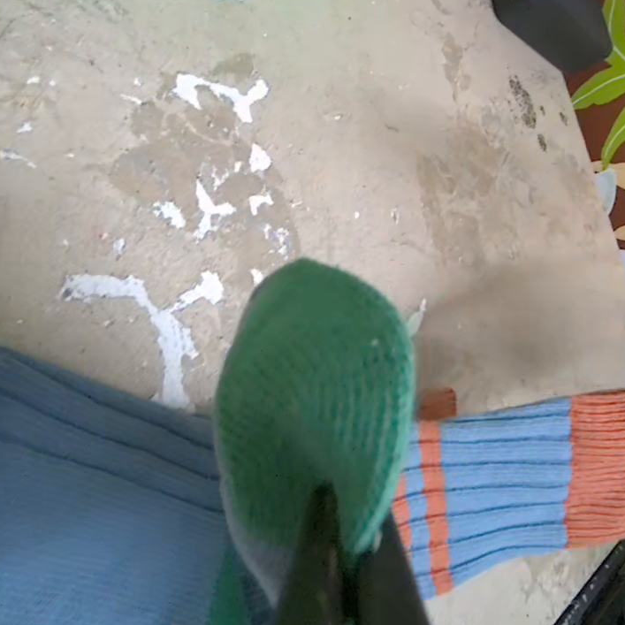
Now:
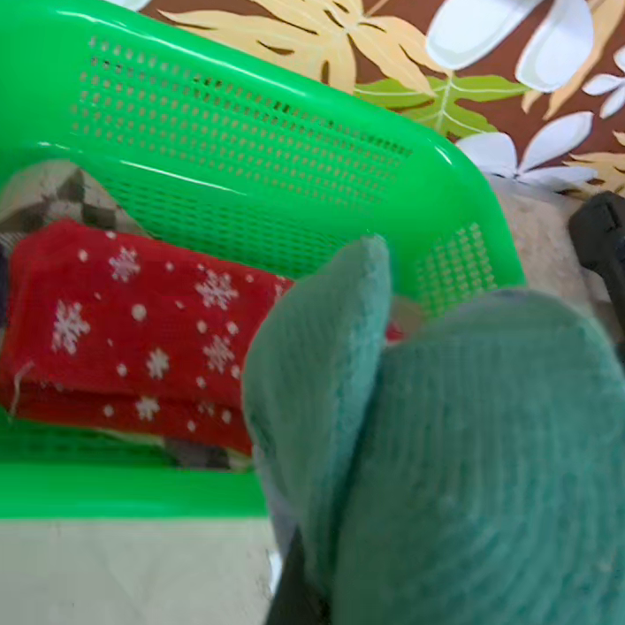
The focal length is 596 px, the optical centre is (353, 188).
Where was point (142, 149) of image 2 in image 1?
out of view
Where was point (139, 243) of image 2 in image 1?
out of view
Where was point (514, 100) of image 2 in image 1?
out of view
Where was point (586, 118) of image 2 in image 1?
out of view
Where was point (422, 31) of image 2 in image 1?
out of view
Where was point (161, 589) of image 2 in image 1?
out of view
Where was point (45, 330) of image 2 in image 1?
out of view
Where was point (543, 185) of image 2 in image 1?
out of view
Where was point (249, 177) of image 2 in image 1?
out of view
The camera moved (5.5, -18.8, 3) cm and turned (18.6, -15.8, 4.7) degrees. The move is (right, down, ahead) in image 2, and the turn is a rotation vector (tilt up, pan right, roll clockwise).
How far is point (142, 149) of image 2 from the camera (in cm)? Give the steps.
Same point in image 1: out of view, so can't triangulate
Depth ≈ 41.3 cm
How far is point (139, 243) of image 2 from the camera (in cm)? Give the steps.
Same point in image 1: out of view, so can't triangulate
Depth ≈ 32.4 cm
